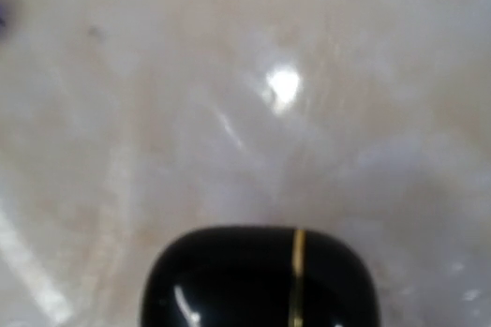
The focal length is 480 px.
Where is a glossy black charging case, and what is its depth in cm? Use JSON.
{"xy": [259, 294], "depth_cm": 8.4}
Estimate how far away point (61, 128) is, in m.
0.131
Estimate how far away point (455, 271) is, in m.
0.119
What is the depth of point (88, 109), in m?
0.130
